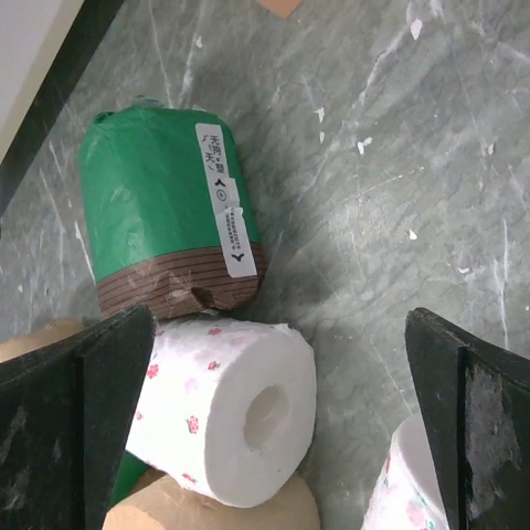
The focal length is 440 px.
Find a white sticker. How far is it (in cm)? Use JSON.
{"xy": [239, 258], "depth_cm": 27.5}
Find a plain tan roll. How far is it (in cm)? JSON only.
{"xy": [162, 507], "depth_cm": 26.0}
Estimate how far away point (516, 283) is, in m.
0.230
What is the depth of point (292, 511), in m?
0.291
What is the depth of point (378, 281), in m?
0.277
